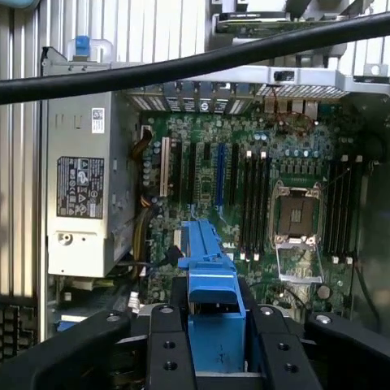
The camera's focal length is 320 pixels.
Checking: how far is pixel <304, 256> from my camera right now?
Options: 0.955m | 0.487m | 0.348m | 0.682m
0.487m
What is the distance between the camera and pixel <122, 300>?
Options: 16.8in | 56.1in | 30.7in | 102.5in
16.8in
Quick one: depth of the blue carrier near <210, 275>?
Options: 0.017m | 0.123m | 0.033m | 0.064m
0.123m
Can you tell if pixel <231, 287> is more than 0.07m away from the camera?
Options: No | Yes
Yes
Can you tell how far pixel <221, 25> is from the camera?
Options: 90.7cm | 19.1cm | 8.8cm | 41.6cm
41.6cm
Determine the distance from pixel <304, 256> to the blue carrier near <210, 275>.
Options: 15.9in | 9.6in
15.9in
